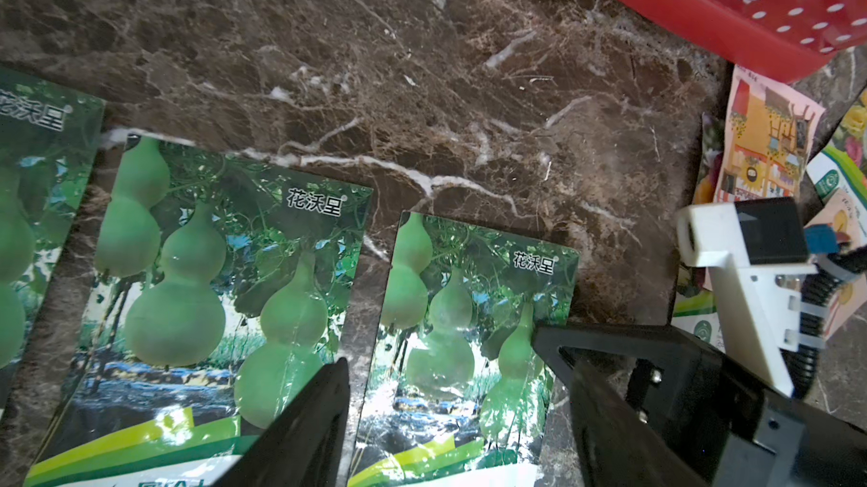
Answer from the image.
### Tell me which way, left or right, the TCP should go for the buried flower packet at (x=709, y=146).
From what I can see, right.

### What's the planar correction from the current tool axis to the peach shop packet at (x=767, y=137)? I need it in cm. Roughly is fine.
I'd say 25 centimeters to the right and 1 centimeter up.

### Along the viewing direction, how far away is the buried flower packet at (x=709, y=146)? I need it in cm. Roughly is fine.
25 centimeters or so.

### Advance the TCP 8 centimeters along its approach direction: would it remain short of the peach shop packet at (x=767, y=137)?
yes

